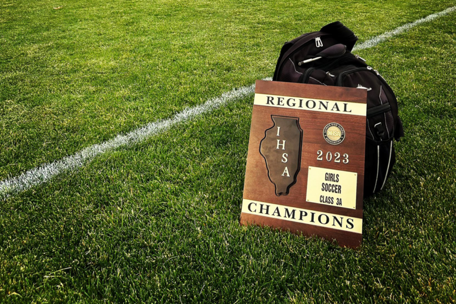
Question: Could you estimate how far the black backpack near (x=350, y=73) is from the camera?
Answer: I'd say 85.1 cm.

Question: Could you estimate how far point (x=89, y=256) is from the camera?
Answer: I'd say 74.4 cm.

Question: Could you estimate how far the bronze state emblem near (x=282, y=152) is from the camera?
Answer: I'd say 78.8 cm.

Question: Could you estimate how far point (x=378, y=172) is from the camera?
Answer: I'd say 81.2 cm.

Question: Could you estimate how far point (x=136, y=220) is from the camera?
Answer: I'd say 82.6 cm.

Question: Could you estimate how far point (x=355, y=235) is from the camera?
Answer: I'd say 72.1 cm.

